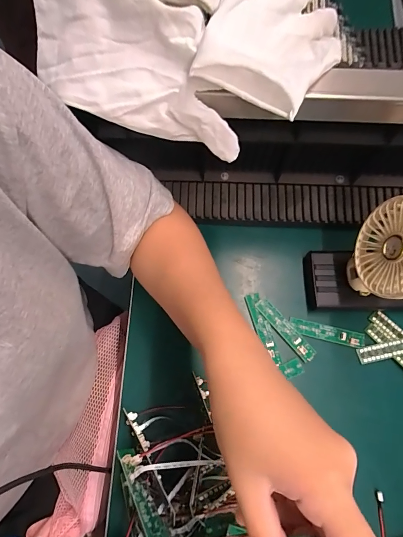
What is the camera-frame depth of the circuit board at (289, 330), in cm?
36.1
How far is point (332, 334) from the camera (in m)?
0.357
